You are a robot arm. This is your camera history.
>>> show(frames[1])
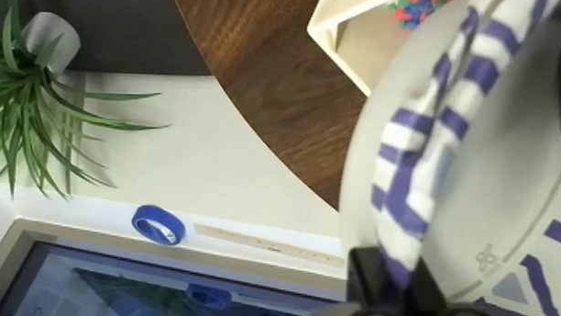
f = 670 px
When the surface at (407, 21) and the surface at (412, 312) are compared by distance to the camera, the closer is the surface at (412, 312).
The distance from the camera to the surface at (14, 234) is 134.7 centimetres.
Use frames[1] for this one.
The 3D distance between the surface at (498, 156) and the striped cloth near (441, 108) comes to 6.4 centimetres.
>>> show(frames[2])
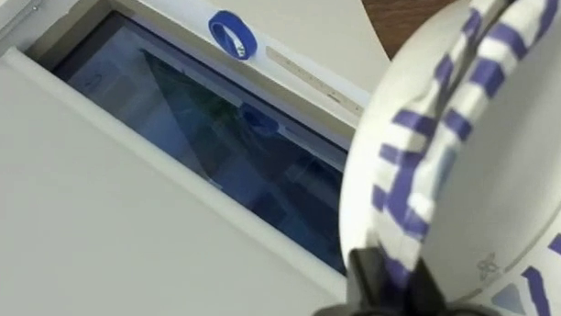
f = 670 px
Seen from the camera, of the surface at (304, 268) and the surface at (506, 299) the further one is the surface at (304, 268).
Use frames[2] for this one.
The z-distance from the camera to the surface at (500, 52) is 13.9 centimetres.
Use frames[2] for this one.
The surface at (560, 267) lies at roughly 21.0 centimetres from the camera.
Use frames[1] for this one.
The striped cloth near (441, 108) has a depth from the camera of 14.4 centimetres.
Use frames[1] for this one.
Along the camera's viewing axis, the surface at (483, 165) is 19.9 centimetres out.
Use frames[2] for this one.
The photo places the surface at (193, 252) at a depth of 119.5 centimetres.
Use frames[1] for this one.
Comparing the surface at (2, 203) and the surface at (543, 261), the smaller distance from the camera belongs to the surface at (543, 261).
